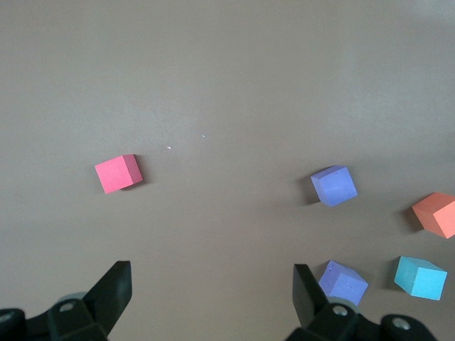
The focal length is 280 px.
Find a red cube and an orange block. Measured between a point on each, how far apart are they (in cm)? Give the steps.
Red cube: at (119, 174), depth ≈ 52.8 cm
Orange block: at (436, 214), depth ≈ 52.8 cm
Difference across the image ≈ 61.7 cm
Depth difference = 52.8 − 52.8 = 0.0 cm
Distance = √(difference across the image² + depth difference²) = √(61.7² + 0.0²) = 61.7 cm
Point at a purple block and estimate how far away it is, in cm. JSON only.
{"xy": [343, 283], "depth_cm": 54.8}
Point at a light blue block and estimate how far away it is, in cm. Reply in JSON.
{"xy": [420, 277], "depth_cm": 54.5}
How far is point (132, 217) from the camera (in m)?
0.600
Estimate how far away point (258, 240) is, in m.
0.602
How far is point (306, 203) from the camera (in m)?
0.592
